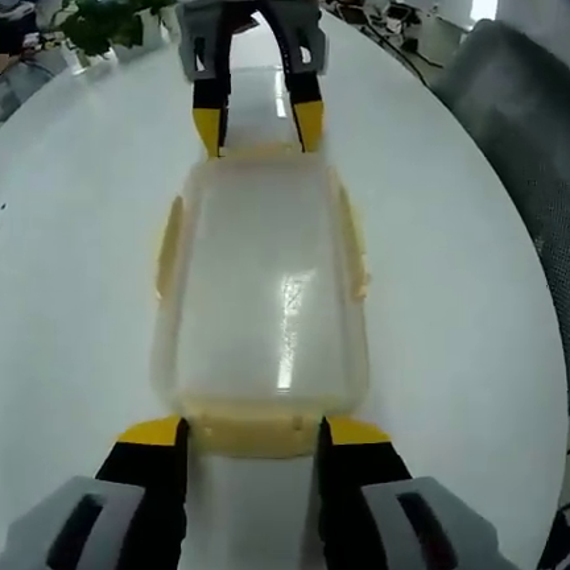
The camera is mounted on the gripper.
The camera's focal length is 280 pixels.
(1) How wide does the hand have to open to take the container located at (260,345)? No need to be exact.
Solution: 11 cm.
